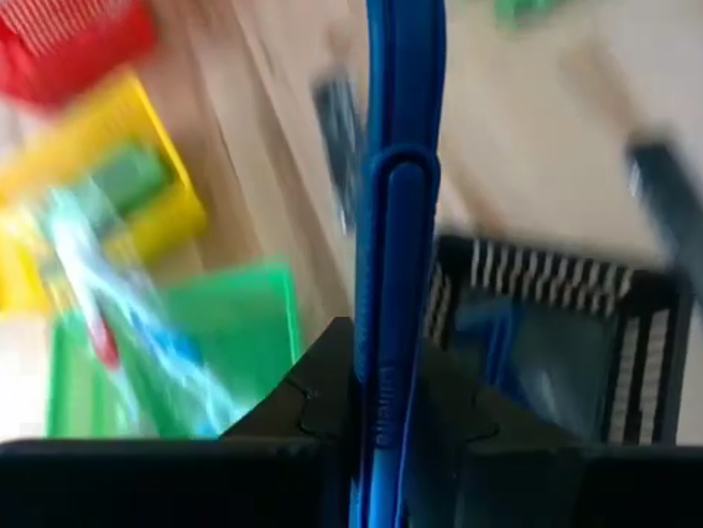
Range to the slim blue plastic stick at (397, 220)?
Answer:
I'd say 2.3in.
which is nearer, the point at (646, 60) or the point at (476, 245)
Answer:
The point at (476, 245), by the look of it.
Of the two, the point at (236, 132) and the point at (574, 207), which one is farther back?
Answer:
The point at (236, 132) sits farther back.
How far off is the point at (574, 207) from the slim blue plastic stick at (397, 220)?
Answer:
Roughly 10.3in.
Report the depth value at the point at (154, 222).
Answer:
About 11.4in from the camera.
How far back from the lens is the point at (15, 383)?
Answer:
Depth: 13.1in.
Quick sanity check: the point at (169, 185) more than 6in out from the camera?
Answer:
Yes.
